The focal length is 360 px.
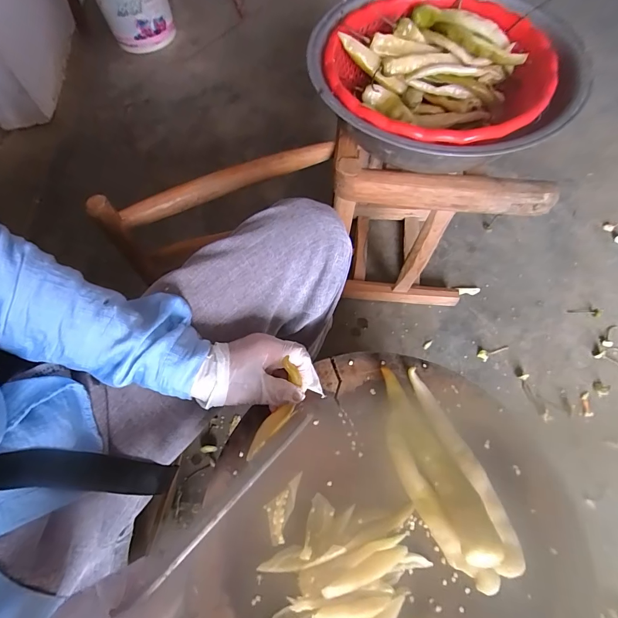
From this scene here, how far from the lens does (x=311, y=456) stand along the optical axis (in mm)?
374

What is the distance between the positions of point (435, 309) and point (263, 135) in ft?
2.340

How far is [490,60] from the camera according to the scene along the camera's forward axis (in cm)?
51.0

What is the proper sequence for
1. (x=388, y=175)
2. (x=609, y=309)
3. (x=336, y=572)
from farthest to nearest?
(x=609, y=309) > (x=388, y=175) > (x=336, y=572)

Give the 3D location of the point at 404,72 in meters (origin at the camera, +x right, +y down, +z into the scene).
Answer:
(0.139, -0.346, 0.523)

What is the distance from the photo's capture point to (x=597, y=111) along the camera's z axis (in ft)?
3.950

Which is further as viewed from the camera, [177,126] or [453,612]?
[177,126]

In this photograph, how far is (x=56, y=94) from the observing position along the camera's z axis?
1047 mm

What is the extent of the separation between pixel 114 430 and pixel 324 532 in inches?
9.17

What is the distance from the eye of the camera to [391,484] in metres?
0.356

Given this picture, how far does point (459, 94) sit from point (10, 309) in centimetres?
62.8

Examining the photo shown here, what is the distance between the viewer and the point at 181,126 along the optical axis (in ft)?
3.681

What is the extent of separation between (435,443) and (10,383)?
0.402 metres

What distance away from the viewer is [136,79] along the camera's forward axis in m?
1.193

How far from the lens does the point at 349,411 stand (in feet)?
1.278

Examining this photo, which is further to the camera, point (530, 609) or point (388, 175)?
point (388, 175)

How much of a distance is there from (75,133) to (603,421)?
156.2 cm

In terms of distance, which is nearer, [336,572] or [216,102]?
[336,572]

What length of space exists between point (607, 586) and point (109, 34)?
1.909 metres

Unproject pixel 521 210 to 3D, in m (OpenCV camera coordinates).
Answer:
(0.305, -0.143, 0.529)

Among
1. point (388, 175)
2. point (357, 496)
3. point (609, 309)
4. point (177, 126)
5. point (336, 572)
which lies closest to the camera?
point (336, 572)

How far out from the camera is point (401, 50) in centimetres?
52.6

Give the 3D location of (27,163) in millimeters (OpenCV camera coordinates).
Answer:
(-848, -438, 1025)
